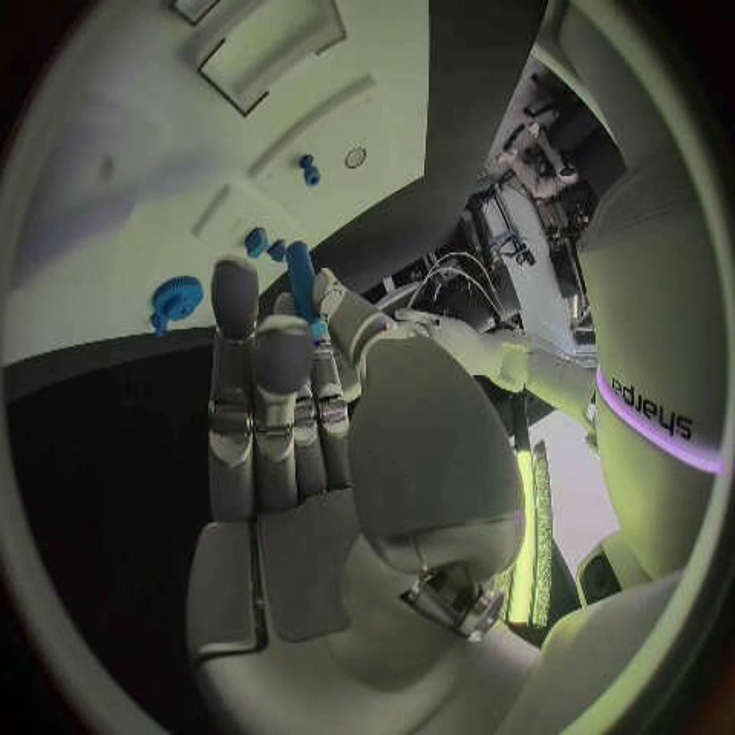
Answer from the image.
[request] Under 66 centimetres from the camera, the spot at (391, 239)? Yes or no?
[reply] yes
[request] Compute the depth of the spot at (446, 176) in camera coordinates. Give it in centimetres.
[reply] Estimated at 27 centimetres.
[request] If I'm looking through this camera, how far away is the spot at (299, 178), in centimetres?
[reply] I'd estimate 16 centimetres.
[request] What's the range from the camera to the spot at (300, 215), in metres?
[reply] Around 0.20 metres.
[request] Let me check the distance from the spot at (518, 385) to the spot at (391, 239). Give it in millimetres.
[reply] That's roughly 429 millimetres.
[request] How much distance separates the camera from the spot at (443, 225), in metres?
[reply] Roughly 0.47 metres.
